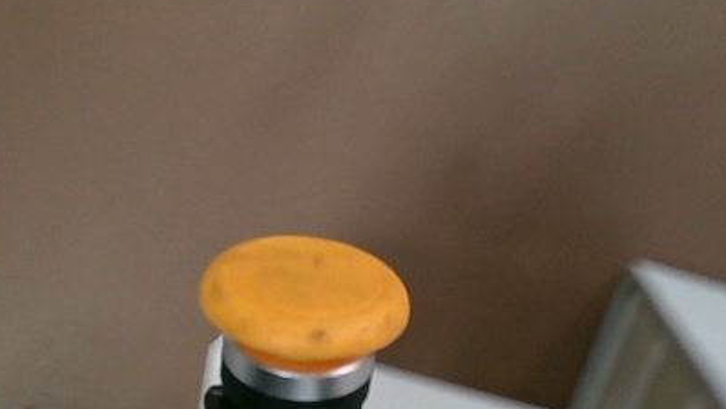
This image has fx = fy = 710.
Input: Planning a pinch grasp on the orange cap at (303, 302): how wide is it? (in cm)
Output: About 3.7 centimeters.
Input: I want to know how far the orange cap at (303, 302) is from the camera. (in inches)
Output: The orange cap at (303, 302) sits about 4.9 inches away.
